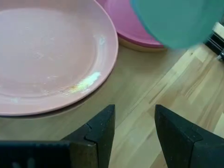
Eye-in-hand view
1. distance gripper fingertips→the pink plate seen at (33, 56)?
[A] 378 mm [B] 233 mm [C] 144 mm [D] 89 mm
[C]
